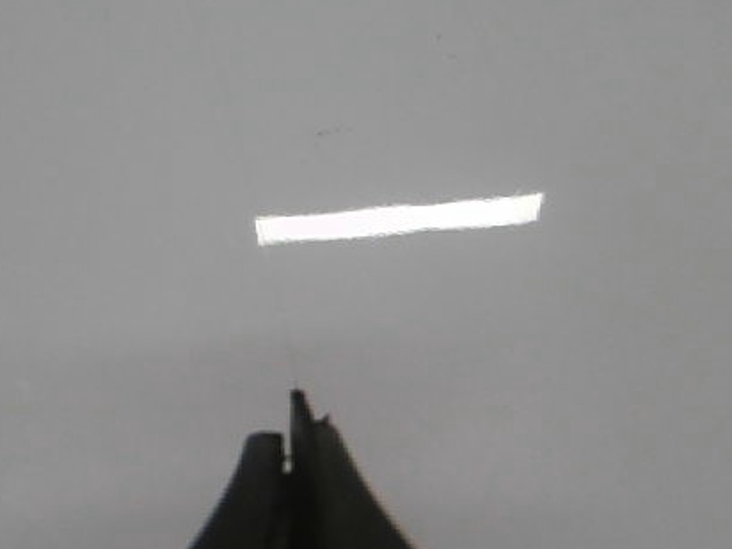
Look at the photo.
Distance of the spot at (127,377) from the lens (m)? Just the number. 0.323
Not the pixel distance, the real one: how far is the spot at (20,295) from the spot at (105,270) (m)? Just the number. 0.034
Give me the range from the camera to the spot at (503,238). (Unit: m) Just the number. 0.331
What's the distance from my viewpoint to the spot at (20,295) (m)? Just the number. 0.321
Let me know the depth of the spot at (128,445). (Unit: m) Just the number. 0.322
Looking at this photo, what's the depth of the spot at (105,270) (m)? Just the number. 0.323
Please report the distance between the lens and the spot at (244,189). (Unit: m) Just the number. 0.326
